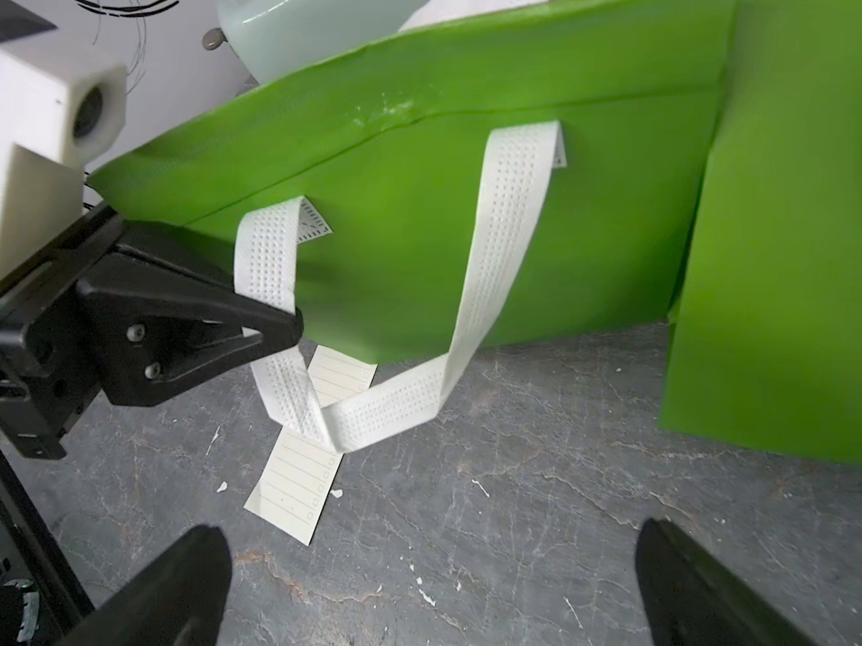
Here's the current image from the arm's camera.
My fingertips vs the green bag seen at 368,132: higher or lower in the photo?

lower

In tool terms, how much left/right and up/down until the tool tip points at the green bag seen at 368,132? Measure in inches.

1.0 left; 2.6 up

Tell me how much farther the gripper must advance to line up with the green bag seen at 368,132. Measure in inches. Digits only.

4.2

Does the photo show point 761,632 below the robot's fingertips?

yes

